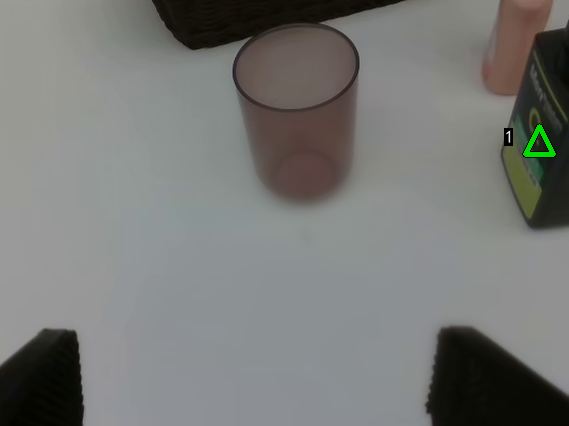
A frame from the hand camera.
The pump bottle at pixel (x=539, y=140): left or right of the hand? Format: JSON {"value": "right"}
